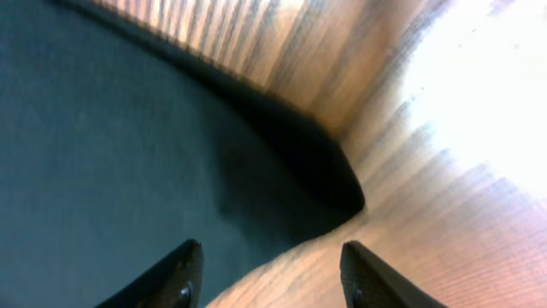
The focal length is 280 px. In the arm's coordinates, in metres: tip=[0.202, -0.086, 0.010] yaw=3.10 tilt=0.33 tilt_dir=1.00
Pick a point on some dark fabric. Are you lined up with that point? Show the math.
Dark fabric: pixel (143, 167)
Spot straight below the gripper: (279, 209)
Error right in the picture ≈ -0.056 m
Error up in the picture ≈ 0.013 m
Picture right, in the arm's axes = (cos(yaw), sin(yaw)) = (cos(3.10), sin(3.10)) = (-0.999, 0.042)
Picture up, in the arm's axes = (-sin(yaw), cos(yaw)) = (-0.042, -0.999)
Move = error right * picture right + error up * picture up = -0.056 * (-0.999, 0.042) + 0.013 * (-0.042, -0.999) = (0.055, -0.015) m
Goal = tip + move = (0.202, -0.086) + (0.055, -0.015) = (0.257, -0.101) m
Length of the move = sqrt(0.055^2 + (-0.015)^2) = 0.057 m
Lined up (within 0.02 m)? 0.057 >= 0.02, so no
